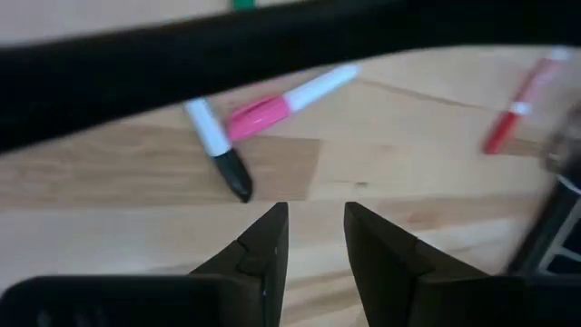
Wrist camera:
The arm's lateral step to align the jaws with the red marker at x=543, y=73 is 0.23m to the right.
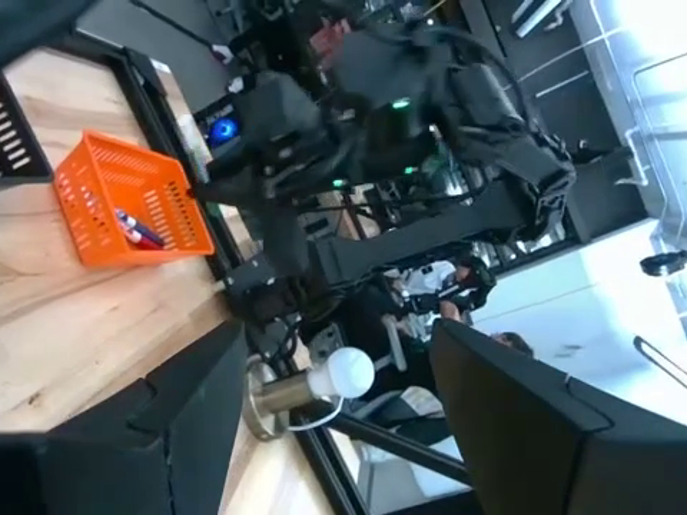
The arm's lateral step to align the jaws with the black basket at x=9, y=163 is 0.21m to the left.
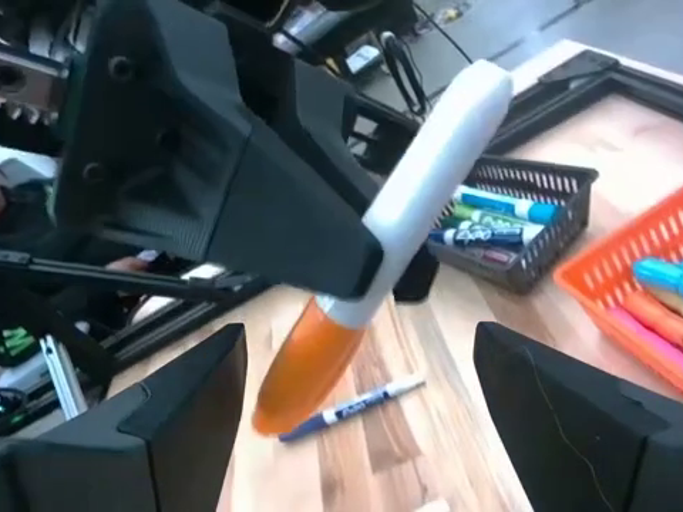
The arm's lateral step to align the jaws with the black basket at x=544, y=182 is 0.18m to the right.
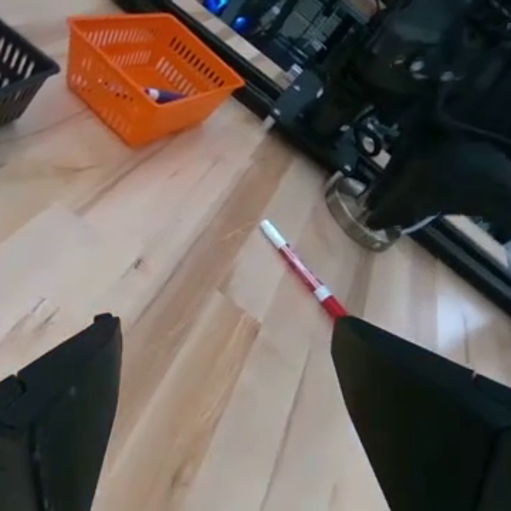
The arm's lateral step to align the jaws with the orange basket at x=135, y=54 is 0.07m to the left.
